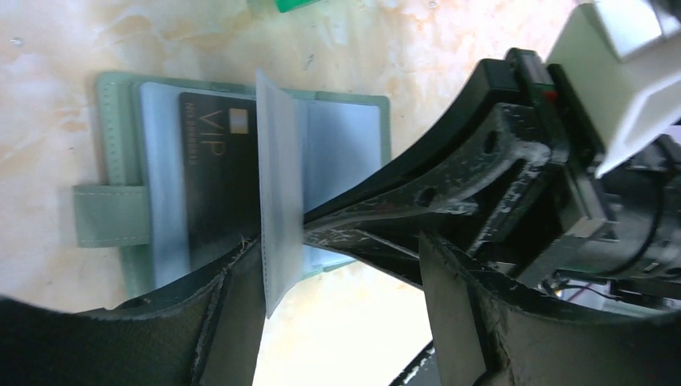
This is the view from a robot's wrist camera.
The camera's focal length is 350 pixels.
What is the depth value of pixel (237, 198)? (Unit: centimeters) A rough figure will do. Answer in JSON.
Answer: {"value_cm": 16}
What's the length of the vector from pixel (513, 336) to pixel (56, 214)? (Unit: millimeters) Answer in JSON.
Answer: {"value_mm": 146}
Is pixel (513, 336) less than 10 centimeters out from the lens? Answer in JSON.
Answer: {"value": true}
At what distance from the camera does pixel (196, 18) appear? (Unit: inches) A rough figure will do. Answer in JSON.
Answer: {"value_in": 6}
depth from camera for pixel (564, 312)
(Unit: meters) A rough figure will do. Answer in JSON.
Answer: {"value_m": 0.06}
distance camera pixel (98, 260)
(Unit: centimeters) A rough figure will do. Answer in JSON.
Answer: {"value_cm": 13}
